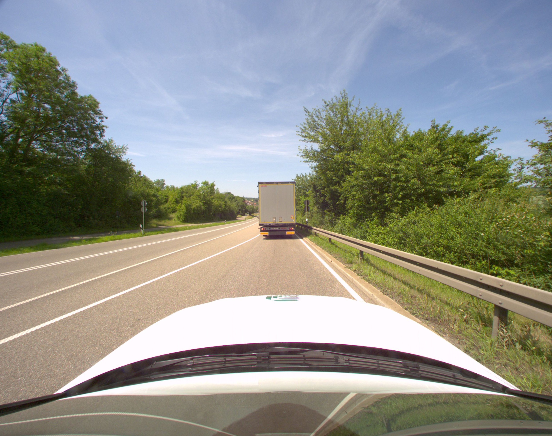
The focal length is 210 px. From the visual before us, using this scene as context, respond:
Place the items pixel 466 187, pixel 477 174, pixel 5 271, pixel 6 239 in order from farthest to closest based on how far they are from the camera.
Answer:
pixel 6 239 → pixel 477 174 → pixel 466 187 → pixel 5 271

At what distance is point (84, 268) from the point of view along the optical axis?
6590 mm

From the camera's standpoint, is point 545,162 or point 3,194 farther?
point 3,194

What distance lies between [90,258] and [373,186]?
14.3 meters

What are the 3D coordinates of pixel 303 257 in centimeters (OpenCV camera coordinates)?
(88, 151, 774)

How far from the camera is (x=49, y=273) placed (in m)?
5.98

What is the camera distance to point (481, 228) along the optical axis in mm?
5128

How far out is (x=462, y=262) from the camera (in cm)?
559

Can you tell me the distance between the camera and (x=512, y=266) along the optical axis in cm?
425

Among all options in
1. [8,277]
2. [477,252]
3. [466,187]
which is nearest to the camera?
[477,252]

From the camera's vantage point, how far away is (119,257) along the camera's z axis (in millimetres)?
8438

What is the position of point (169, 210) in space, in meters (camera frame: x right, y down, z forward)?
(-36.58, -1.92, 68.63)

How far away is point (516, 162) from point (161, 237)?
19192 mm

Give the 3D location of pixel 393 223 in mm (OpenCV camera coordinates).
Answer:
(4955, 289, 9027)

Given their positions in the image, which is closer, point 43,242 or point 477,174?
point 477,174

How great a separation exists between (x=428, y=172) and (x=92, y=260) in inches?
529

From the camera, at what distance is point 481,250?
195 inches

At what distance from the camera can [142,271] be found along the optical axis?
19.7 ft

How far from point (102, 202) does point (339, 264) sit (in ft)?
110

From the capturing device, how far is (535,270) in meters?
4.39

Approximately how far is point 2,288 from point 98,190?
24.1m

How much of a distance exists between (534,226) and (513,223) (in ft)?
2.25
